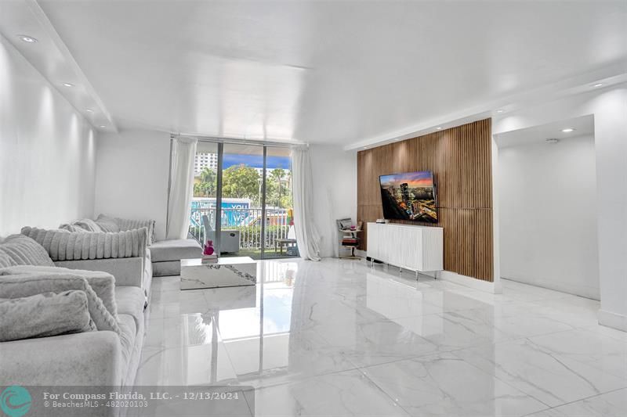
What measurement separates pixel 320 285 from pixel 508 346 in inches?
109

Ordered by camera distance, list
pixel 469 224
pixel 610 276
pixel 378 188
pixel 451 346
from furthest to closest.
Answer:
pixel 378 188, pixel 469 224, pixel 610 276, pixel 451 346

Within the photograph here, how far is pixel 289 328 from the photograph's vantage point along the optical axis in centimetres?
334

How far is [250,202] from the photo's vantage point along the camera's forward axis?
7871 mm

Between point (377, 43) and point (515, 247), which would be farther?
point (515, 247)

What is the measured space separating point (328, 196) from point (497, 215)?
160 inches

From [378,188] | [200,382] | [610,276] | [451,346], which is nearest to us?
[200,382]

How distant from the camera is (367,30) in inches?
111

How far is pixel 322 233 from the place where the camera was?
27.1ft

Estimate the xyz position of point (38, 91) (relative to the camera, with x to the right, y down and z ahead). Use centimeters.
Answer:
(-281, -119, 347)

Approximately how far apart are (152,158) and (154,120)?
1111 mm

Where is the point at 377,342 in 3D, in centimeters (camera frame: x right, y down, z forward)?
(57, 120, 304)

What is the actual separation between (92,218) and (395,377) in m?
6.25

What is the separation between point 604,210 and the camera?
12.1 ft

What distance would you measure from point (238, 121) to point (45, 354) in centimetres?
511

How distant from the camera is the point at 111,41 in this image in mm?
3119

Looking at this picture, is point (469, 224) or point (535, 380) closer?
point (535, 380)

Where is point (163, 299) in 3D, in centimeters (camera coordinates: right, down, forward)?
(-191, 115, 431)

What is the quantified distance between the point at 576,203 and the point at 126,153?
7.85 m

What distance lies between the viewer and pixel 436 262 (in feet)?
19.1

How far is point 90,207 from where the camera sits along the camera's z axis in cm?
619

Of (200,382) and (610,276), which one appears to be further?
(610,276)

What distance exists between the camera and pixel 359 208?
8.49m
